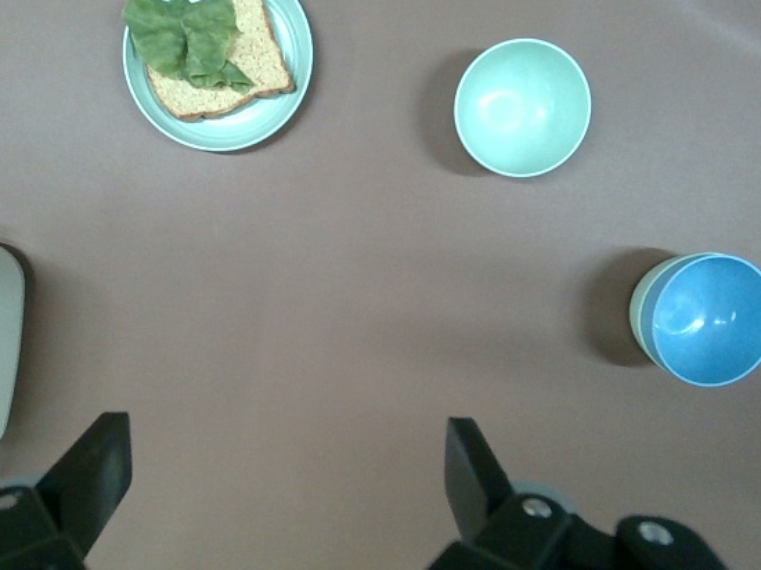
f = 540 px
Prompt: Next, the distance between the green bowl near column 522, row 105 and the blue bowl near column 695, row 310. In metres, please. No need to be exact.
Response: 0.29

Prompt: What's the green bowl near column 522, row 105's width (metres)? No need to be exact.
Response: 0.13

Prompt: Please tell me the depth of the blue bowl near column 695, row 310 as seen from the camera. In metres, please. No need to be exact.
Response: 0.58

